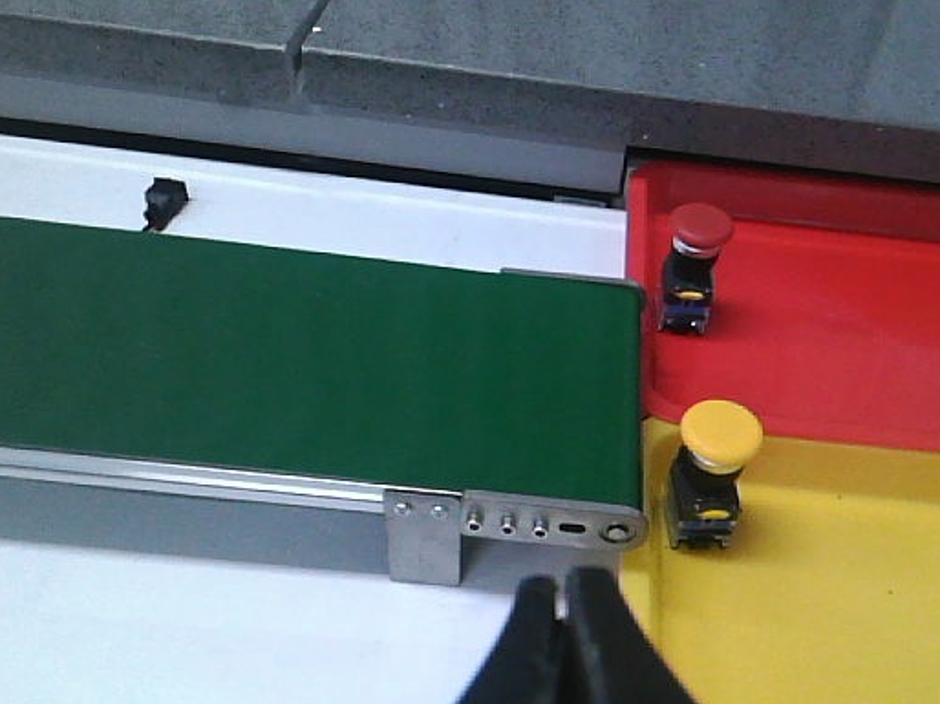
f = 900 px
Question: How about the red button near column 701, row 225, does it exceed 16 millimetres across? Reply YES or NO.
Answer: YES

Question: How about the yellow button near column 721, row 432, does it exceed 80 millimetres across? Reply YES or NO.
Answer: NO

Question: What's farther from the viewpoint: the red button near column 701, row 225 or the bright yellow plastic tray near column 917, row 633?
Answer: the red button

